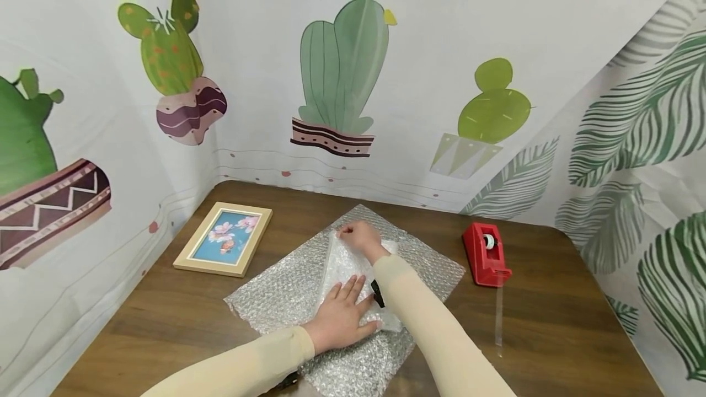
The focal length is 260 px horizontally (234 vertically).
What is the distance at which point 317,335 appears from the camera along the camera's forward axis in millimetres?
398

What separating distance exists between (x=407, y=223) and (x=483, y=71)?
423 mm

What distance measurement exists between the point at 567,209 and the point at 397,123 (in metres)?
0.514

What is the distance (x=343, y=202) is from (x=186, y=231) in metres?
0.388

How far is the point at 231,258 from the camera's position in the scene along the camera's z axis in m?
0.559

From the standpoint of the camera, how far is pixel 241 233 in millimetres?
613

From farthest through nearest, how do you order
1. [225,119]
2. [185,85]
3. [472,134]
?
[225,119] > [472,134] > [185,85]

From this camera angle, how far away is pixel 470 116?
0.490m

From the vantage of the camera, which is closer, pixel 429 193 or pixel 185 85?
pixel 185 85

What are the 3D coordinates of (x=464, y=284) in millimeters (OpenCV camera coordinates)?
(245, 212, 575)

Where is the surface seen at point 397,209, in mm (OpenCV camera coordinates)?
(123, 34, 729)

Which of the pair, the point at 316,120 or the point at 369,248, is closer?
the point at 369,248

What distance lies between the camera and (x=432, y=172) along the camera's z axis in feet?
2.031

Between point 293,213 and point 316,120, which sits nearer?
point 316,120

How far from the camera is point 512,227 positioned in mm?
678

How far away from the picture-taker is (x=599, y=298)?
58.4 cm

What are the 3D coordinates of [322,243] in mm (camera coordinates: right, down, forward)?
(-76, 119, 620)

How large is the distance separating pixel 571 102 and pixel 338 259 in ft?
1.778

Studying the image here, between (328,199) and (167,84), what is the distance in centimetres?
44.0

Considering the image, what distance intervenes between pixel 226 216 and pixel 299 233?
18.5cm

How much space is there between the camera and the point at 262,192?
725 millimetres

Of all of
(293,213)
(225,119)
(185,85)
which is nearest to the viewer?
(185,85)

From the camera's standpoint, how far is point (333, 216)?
0.690 m
